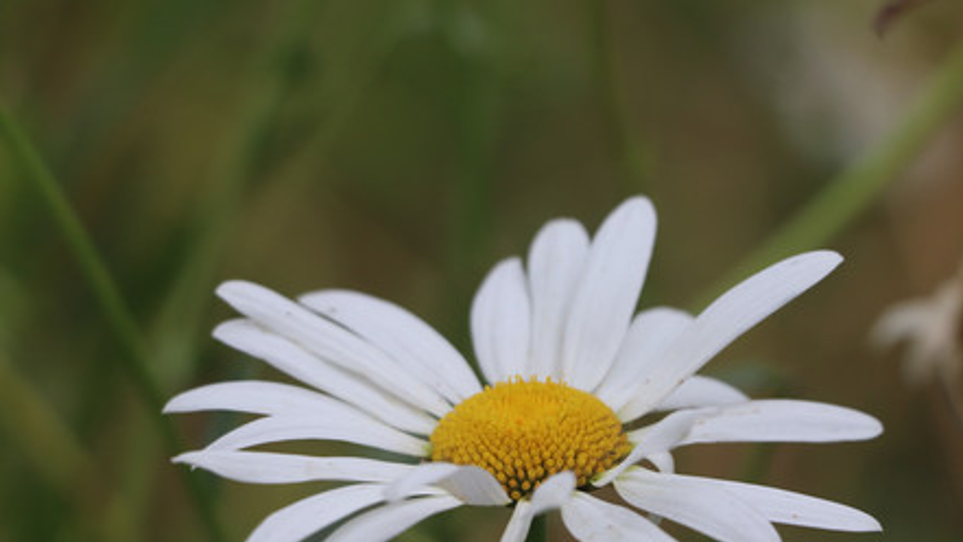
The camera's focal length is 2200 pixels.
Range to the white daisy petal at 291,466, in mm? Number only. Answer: 150
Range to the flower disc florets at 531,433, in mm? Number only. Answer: 156
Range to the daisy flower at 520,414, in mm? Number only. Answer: 159
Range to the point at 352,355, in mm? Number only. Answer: 167
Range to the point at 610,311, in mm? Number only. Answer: 172
